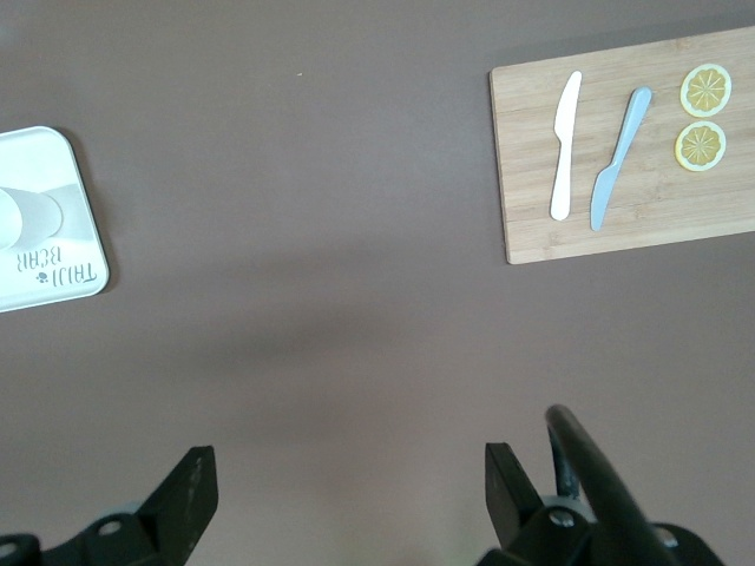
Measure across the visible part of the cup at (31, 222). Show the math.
Actual span ≈ 6.5 cm
Edge pixels: (31, 192), (31, 245)
Span in the image = 245 - 192 = 53 px
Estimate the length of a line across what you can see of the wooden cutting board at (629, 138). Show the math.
Actual span ≈ 24.0 cm
Edge pixels: (617, 48), (645, 245)
Span in the image = √((645 - 617)² + (245 - 48)²) = 199 px
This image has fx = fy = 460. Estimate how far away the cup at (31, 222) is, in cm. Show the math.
Depth = focal length × actual span / span in the image = 460 × 6.5 / 53 = 56.4 cm
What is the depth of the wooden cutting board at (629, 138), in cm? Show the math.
Depth = focal length × actual span / span in the image = 460 × 24.0 / 199 = 55.5 cm
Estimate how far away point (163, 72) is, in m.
0.56
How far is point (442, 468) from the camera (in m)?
0.65
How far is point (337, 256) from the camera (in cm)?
59.8
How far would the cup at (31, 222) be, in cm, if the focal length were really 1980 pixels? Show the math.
Depth = focal length × actual span / span in the image = 1980 × 6.5 / 53 = 242.8 cm
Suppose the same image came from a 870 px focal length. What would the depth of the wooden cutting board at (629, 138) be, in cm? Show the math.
Depth = focal length × actual span / span in the image = 870 × 24.0 / 199 = 104.9 cm
